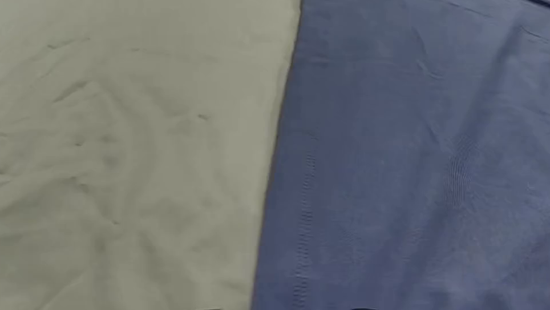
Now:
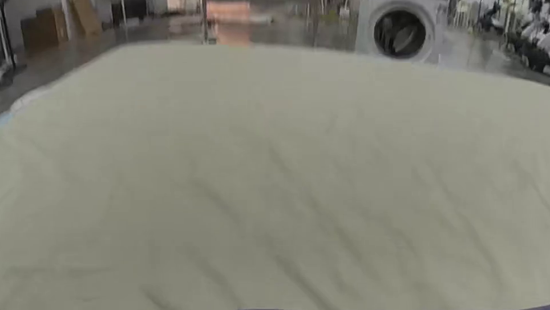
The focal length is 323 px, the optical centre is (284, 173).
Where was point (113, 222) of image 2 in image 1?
out of view
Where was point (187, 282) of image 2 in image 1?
out of view
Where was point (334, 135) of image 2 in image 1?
out of view
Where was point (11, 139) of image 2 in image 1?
out of view
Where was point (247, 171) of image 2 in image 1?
out of view
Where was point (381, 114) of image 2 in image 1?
out of view
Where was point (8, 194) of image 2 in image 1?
out of view
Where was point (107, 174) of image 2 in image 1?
out of view
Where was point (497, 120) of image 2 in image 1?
out of view
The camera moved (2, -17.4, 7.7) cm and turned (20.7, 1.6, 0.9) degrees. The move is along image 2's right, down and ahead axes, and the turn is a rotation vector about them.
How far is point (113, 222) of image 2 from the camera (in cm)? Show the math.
Same point in image 1: out of view, so can't triangulate
Depth by eye ≈ 29.1 cm
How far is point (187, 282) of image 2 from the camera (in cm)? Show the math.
Same point in image 1: out of view, so can't triangulate
Depth by eye ≈ 24.5 cm
